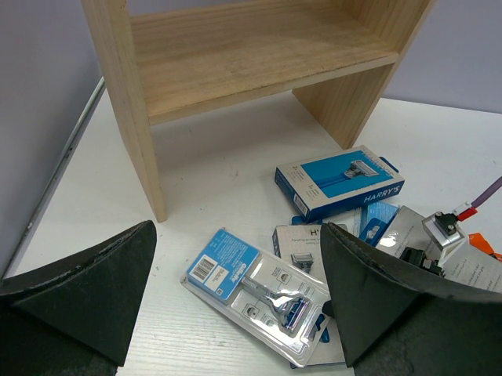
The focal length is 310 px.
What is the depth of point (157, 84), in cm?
34.0
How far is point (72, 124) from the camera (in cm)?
60.3
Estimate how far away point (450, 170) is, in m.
0.62
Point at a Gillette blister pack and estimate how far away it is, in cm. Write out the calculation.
Position in the image: (272, 299)
Endpoints: (203, 249), (322, 332)
Size in the image = √((322 − 203)² + (332 − 249)²) = 145 px
Physical size ≈ 18.8 cm
Depth = focal length × physical size / size in the image = 310 × 18.8 / 145 = 40.2 cm
